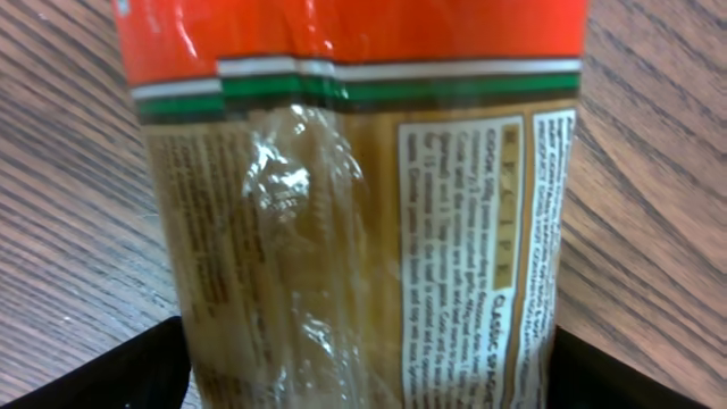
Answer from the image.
Vertically, in the tool's frame, how far is it from the tool tip's line to the packet seen at [353, 227]?
Options: down 0.04 m | up 0.04 m
up 0.04 m
